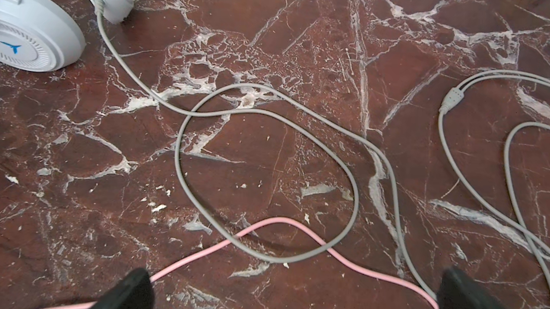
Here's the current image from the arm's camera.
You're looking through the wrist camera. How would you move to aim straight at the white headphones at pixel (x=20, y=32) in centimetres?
24.1 cm left, then 3.2 cm up.
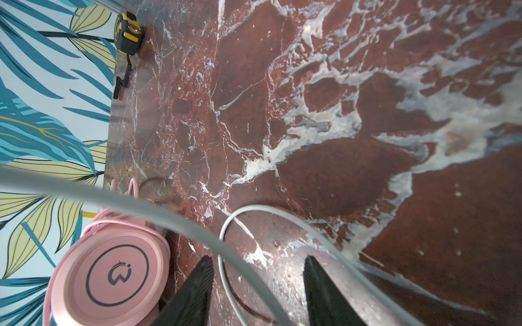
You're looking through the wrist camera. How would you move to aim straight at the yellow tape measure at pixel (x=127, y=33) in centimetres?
22.9 cm left, then 13.0 cm up.
